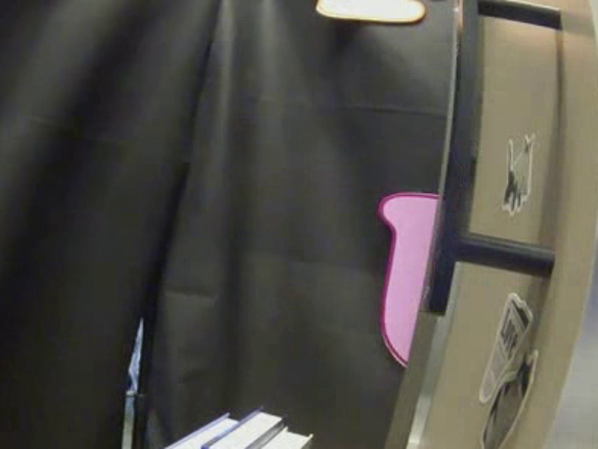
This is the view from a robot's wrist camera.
**Question:** Distance of the spot at pixel 311,251 from the lens?
A: 127 cm
B: 74 cm
**Answer:** B

**Question:** I'd like the distance from the camera to the spot at pixel 11,14.
A: 15 cm
B: 77 cm
C: 44 cm
D: 26 cm
**Answer:** C

**Question:** Looking at this photo, what's the depth of the spot at pixel 419,172?
A: 117 cm
B: 71 cm
C: 44 cm
D: 27 cm
**Answer:** B

**Question:** What depth does the camera see the spot at pixel 268,256 at?
A: 75 cm
B: 36 cm
C: 17 cm
**Answer:** A

**Question:** Is the spot at pixel 35,407 more in the foreground than the spot at pixel 372,288?
A: No
B: Yes
**Answer:** B

